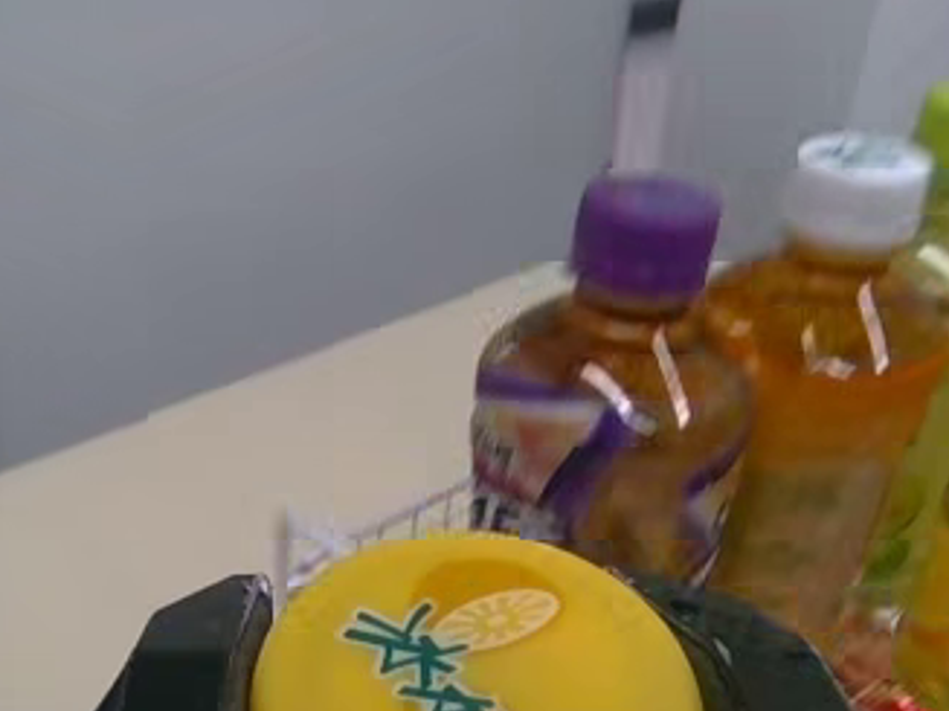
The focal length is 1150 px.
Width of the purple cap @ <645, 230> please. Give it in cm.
2.9 cm.
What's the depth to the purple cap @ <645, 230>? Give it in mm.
234 mm.
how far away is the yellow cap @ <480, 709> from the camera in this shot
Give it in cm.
7.7 cm.
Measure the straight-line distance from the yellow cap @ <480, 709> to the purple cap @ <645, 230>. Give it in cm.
18.0 cm.
